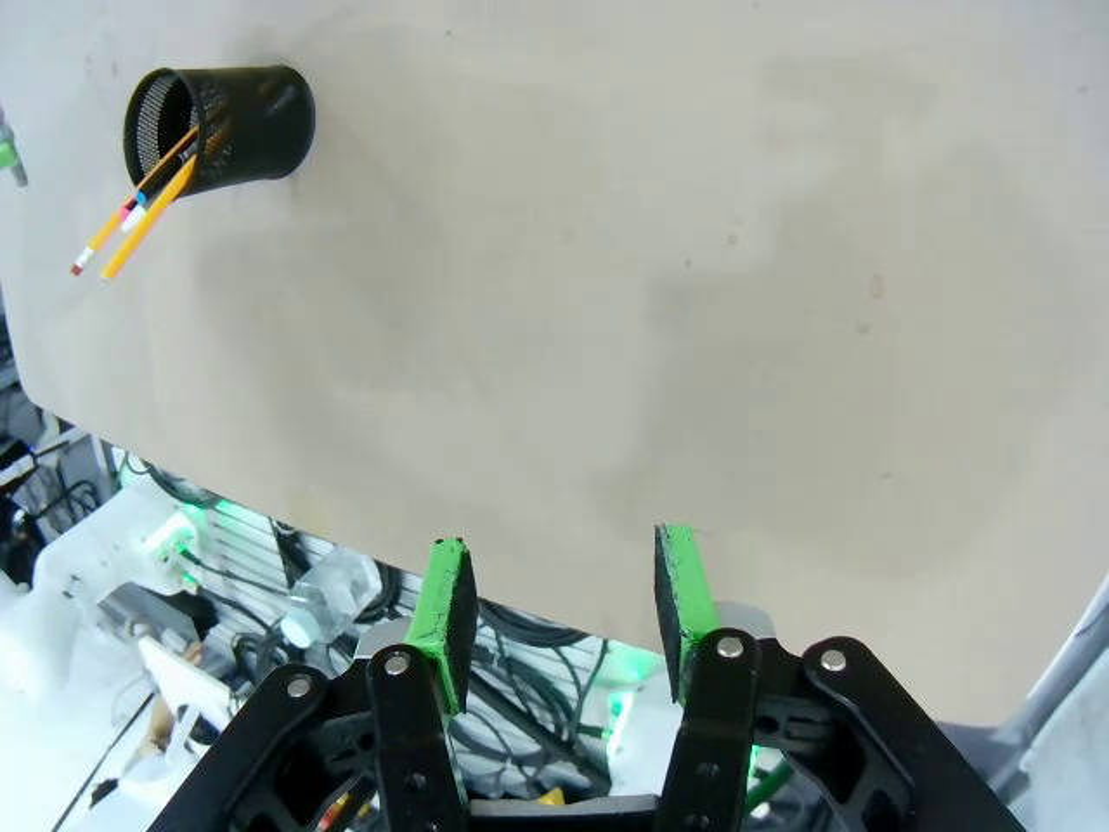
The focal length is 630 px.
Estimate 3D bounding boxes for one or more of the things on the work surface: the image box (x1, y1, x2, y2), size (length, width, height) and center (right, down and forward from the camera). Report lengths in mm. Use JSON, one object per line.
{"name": "black mesh pencil cup", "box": [123, 66, 315, 196], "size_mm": [89, 72, 93], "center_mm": [-205, -183, 321]}

